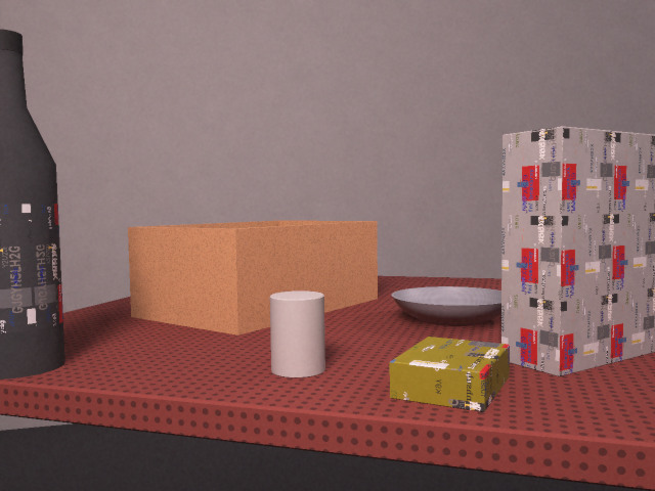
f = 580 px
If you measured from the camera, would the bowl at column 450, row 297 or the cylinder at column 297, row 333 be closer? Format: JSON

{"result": "cylinder"}

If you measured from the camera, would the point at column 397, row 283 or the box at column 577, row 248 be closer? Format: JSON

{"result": "box at column 577, row 248"}

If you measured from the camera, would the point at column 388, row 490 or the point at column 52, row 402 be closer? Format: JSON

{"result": "point at column 52, row 402"}

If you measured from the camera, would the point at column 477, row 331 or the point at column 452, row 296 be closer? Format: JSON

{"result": "point at column 477, row 331"}

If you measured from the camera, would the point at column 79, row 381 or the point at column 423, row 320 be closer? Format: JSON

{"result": "point at column 79, row 381"}

